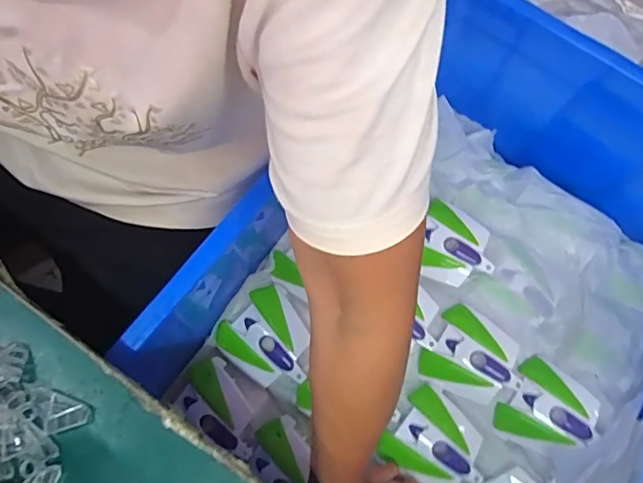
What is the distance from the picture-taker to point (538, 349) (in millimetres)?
595

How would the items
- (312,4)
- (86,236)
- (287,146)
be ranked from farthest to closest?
1. (86,236)
2. (287,146)
3. (312,4)

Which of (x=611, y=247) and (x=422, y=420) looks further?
(x=611, y=247)

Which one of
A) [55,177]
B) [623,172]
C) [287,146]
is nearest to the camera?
[287,146]

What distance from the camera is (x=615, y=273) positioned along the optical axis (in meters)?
0.64

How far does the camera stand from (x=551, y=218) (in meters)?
0.64

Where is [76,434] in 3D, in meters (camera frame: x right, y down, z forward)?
(-0.158, 0.124, 0.335)

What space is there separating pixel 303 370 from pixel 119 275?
21.7cm

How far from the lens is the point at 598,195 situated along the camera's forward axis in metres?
0.67

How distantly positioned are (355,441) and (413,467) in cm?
22.0

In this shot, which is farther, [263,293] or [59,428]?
[263,293]

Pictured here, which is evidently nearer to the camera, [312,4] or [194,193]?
[312,4]

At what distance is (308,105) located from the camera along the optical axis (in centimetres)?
21.1

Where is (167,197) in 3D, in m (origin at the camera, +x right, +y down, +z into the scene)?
(-0.142, -0.040, 0.479)

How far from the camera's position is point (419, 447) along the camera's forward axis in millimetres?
542

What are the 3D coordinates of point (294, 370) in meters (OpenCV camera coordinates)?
(-0.029, 0.139, 0.560)

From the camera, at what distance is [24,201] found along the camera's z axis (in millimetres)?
542

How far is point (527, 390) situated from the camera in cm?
55.9

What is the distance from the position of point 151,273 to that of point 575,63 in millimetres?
498

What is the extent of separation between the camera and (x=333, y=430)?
1.176 feet

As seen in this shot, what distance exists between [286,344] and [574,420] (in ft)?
1.03

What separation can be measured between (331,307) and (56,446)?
198 millimetres
